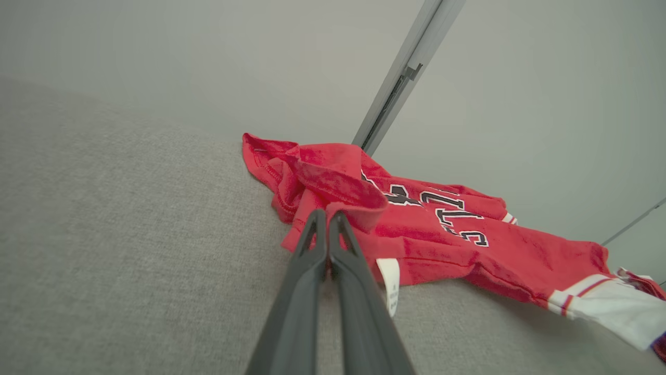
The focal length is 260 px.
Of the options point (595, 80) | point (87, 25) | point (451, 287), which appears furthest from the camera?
point (595, 80)

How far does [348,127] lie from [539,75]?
444mm

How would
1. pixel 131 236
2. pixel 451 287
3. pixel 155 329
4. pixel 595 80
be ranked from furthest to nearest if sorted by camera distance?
pixel 595 80 → pixel 451 287 → pixel 131 236 → pixel 155 329

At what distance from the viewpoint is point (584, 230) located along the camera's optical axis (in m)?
0.907

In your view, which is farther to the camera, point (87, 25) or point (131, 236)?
point (87, 25)

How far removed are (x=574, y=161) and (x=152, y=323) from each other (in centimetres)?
99.2

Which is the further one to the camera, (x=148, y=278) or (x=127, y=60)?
(x=127, y=60)

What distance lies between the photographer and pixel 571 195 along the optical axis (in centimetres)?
79.0

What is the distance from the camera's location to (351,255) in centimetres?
8.0

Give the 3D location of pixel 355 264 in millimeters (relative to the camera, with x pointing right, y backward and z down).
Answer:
(6, -76, 20)

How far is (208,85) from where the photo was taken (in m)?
0.538

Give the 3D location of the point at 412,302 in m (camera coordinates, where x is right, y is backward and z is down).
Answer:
(0.061, -0.198, 0.082)

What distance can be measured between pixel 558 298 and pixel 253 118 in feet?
1.973

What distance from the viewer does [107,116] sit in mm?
238

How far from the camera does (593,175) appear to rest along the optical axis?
748 millimetres

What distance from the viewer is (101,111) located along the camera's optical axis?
239 mm

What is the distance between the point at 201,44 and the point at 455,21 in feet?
1.635

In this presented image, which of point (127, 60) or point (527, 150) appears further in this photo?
point (527, 150)

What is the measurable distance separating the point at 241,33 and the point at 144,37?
0.186m

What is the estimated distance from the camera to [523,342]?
0.697ft

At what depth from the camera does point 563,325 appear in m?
0.257

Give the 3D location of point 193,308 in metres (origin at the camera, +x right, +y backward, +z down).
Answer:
(-0.075, -0.134, 0.060)

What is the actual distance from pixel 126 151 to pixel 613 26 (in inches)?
34.72
